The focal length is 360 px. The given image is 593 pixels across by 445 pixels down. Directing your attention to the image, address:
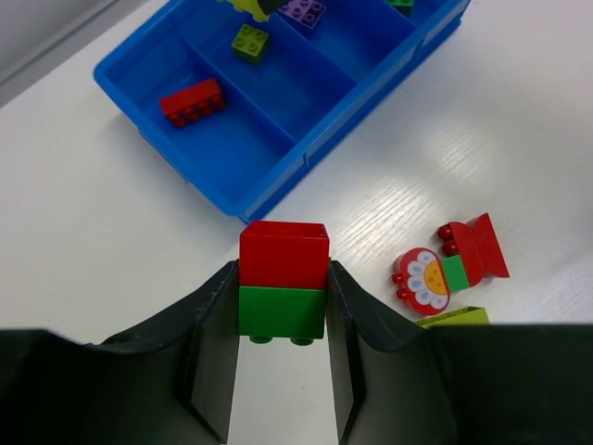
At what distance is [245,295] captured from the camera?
0.131m

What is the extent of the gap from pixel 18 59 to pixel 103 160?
0.592 feet

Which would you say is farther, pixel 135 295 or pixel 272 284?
pixel 135 295

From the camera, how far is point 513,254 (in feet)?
1.196

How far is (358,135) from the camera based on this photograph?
395 mm

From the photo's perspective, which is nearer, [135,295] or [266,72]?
[135,295]

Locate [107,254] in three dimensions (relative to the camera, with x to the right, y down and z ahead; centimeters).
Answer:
(-20.5, 3.4, 38.6)

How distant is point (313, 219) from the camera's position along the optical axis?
38.2 centimetres

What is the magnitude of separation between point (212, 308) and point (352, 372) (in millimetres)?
41

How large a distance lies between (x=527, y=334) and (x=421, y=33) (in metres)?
0.348

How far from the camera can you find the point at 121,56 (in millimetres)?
333

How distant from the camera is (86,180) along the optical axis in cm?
40.2

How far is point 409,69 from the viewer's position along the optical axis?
396 mm

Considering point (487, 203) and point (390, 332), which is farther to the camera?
point (487, 203)

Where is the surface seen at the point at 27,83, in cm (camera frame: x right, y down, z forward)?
(-32.5, -16.6, 42.9)

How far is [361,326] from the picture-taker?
0.260 feet

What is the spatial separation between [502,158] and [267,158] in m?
0.250

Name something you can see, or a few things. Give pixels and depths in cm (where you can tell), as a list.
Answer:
- red brick (193, 102): 37.2 cm
- white table (83, 232): 39.2 cm
- blue tray (269, 190)
- yellow-green square brick (250, 42): 39.4 cm
